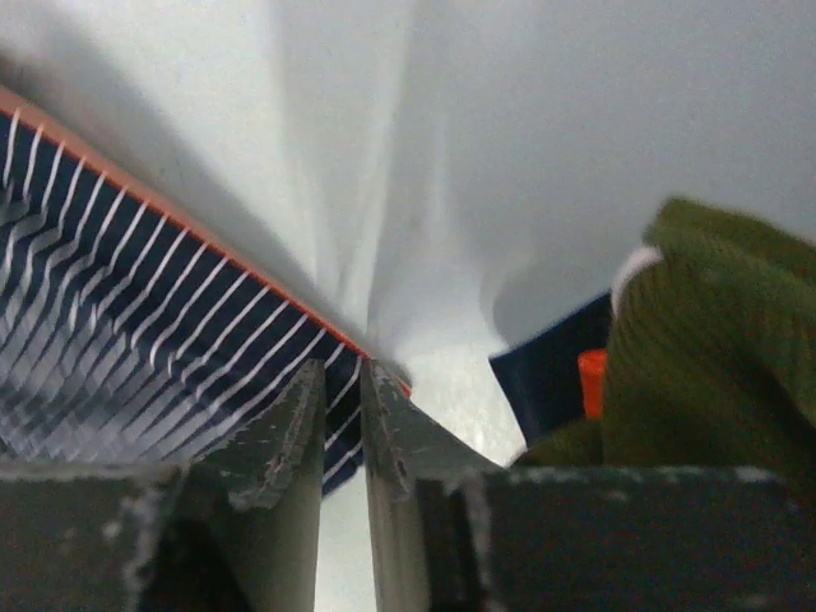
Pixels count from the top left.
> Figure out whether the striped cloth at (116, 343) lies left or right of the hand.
Left.
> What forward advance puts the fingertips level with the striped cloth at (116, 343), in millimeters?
27 mm.
